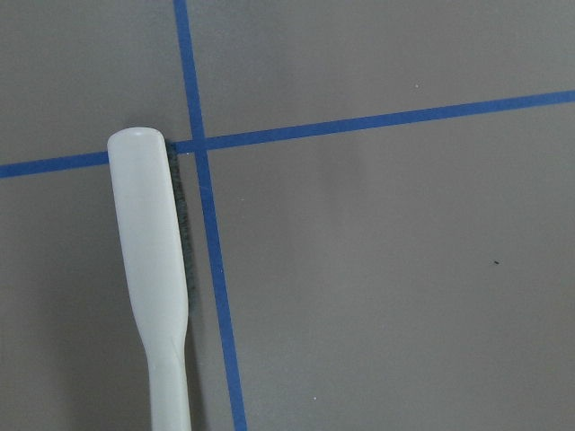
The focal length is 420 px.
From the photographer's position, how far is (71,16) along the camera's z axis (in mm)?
326

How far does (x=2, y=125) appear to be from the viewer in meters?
0.32

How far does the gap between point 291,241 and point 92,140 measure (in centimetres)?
17.6

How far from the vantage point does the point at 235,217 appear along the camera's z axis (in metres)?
0.33

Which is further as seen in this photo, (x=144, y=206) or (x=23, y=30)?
(x=23, y=30)

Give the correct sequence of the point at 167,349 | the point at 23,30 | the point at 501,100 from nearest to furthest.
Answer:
1. the point at 167,349
2. the point at 23,30
3. the point at 501,100

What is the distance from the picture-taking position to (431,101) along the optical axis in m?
0.35

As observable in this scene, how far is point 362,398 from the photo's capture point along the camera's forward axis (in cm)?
34.0

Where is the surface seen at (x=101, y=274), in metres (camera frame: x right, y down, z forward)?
(-0.145, 0.047, 0.324)

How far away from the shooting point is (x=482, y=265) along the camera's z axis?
1.153 feet

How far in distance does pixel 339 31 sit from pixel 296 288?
21.5cm

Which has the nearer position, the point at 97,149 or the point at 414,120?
the point at 97,149

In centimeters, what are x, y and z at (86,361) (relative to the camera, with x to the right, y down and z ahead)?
(-15.6, 11.4, 32.1)

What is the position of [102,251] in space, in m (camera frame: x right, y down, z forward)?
(-0.145, 0.029, 0.324)

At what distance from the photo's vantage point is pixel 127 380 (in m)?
0.32

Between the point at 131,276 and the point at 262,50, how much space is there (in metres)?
0.20

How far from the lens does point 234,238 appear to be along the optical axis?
333 millimetres

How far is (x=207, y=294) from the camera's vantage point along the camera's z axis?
1.085 feet

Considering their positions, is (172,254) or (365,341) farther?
(365,341)

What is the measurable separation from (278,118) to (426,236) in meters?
0.16

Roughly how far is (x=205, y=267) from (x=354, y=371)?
14.8 centimetres

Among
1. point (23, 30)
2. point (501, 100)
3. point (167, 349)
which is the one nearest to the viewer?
point (167, 349)

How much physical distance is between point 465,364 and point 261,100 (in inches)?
10.92
